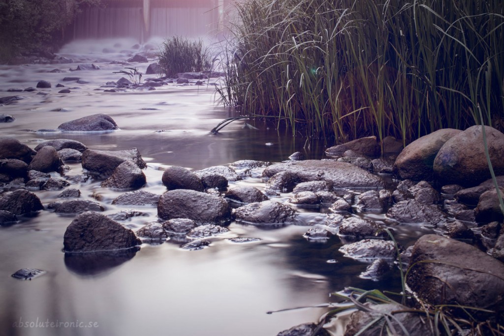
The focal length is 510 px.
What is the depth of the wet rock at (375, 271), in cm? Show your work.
Edges: (363, 279), (384, 259)
True size ~ 10.5 cm
Size in pixels = sqrt((384 - 363)**2 + (279 - 259)**2) = 29 px
Depth = focal length * true size / size in pixels = 510 * 10.5 / 29 = 184.7 cm
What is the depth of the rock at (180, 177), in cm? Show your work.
Edges: (161, 179), (201, 181)
True size ~ 23.6 cm
Size in pixels = sqrt((201 - 161)**2 + (181 - 179)**2) = 40 px
Depth = focal length * true size / size in pixels = 510 * 23.6 / 40 = 300.9 cm
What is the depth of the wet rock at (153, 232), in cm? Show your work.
Edges: (135, 232), (166, 232)
True size ~ 13.8 cm
Size in pixels = 166 - 135 = 31 px
Depth = focal length * true size / size in pixels = 510 * 13.8 / 31 = 227.0 cm
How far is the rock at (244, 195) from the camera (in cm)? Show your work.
Edges: (224, 196), (266, 196)
True size ~ 22.9 cm
Size in pixels = 266 - 224 = 42 px
Depth = focal length * true size / size in pixels = 510 * 22.9 / 42 = 278.1 cm
